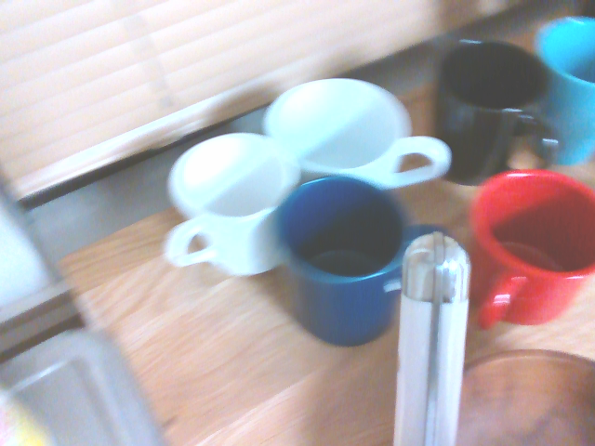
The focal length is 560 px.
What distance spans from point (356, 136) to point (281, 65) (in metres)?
0.15

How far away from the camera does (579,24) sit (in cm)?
47.8

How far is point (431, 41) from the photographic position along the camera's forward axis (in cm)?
65.1

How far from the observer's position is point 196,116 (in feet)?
1.80

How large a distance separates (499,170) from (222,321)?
0.26m

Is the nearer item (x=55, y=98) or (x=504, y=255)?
(x=504, y=255)

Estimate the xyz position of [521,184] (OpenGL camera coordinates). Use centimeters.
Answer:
(15.6, 2.8, -39.5)

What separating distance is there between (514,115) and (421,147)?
0.241 feet

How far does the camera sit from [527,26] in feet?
2.15

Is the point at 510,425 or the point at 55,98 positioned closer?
the point at 510,425

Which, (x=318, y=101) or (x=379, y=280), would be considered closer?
(x=379, y=280)

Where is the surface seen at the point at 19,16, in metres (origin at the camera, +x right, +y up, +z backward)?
(-0.200, 0.150, -0.409)

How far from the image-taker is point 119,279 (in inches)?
17.76

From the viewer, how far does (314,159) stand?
1.535ft

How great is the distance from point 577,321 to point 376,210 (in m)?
0.17

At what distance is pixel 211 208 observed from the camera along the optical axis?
0.42m

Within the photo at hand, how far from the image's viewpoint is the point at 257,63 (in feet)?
1.79

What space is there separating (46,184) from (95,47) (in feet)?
0.45

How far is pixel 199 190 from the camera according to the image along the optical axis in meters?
0.41

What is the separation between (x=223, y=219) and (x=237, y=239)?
0.03m

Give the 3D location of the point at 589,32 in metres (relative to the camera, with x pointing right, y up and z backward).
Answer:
(0.249, 0.163, -0.483)
